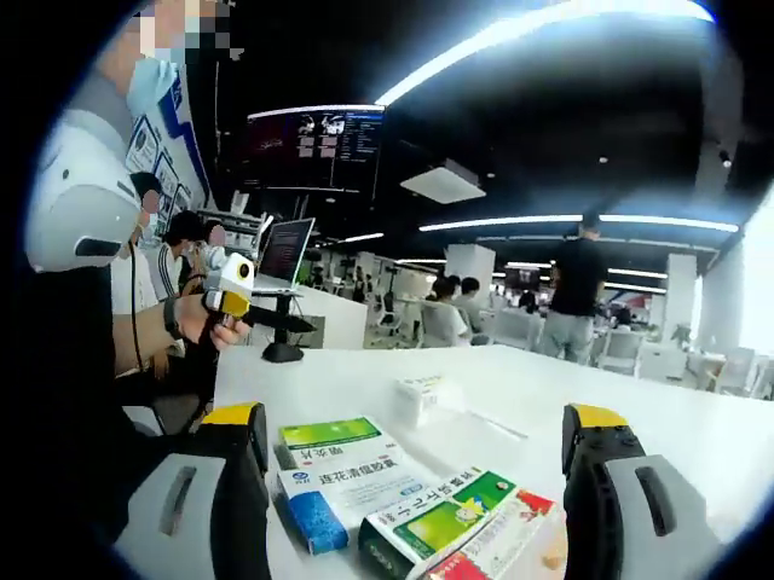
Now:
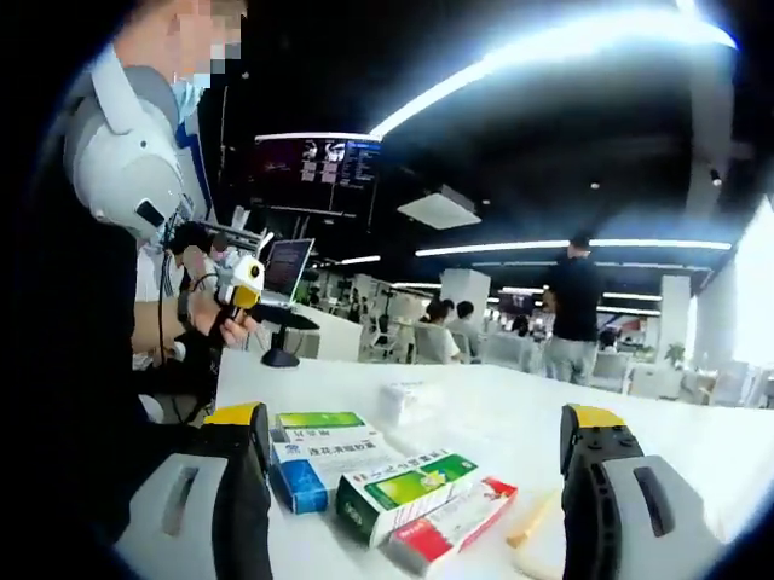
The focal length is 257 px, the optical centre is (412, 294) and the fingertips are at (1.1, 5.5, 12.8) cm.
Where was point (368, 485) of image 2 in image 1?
[397, 528]
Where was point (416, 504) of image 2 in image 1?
[452, 543]
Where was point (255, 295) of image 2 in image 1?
[244, 300]
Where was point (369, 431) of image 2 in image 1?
[386, 444]
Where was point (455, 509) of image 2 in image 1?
[492, 537]
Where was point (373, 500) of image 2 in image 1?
[405, 549]
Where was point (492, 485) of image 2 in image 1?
[527, 500]
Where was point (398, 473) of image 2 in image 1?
[429, 506]
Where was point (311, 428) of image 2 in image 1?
[320, 445]
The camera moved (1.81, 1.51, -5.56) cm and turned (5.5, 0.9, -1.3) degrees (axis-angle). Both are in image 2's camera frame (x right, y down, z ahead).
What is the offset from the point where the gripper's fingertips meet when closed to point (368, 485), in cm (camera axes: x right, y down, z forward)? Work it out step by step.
Match in image 1: (397, 528)
Lens distortion: too large to triangulate
Depth by eye ≈ 15.2 cm
Right of the camera ≈ -3.4 cm
Down from the camera ≈ 14.3 cm
Offset = (right, down, depth) − fingertips = (-3.4, 14.3, 15.2) − (1.1, 5.5, 12.8) = (-4.5, 8.8, 2.4) cm
If I closed now, would that point be between the fingertips? no
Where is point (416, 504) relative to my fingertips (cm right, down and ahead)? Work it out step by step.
Match in image 1: (452, 543)
Lens distortion: too large to triangulate
Depth by eye ≈ 14.1 cm
Right of the camera ≈ 0.2 cm
Down from the camera ≈ 15.4 cm
Offset = (right, down, depth) − fingertips = (0.2, 15.4, 14.1) − (1.1, 5.5, 12.8) = (-0.9, 9.9, 1.3) cm
If I closed now, would that point be between the fingertips? no
